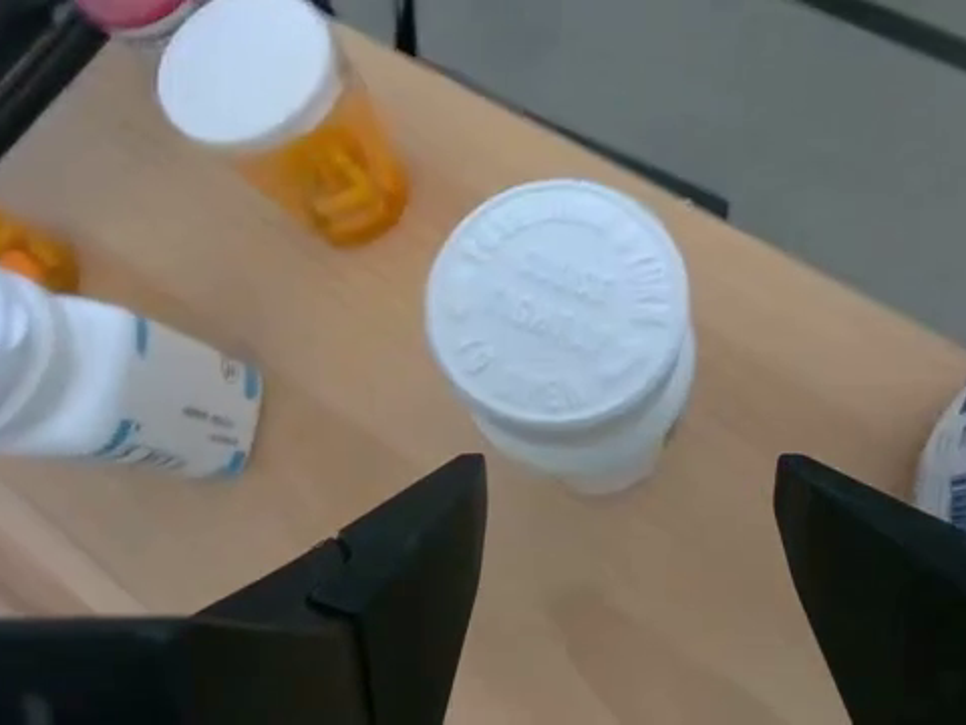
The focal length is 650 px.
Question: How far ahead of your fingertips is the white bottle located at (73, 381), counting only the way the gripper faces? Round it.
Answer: 3 centimetres

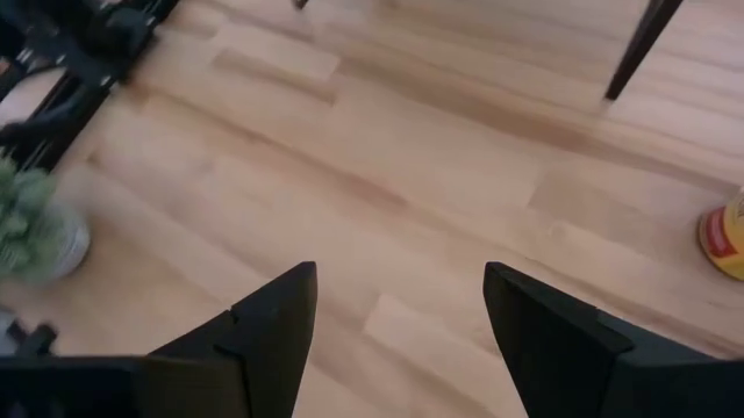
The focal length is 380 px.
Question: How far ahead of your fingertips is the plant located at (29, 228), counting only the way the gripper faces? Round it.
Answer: 25 centimetres

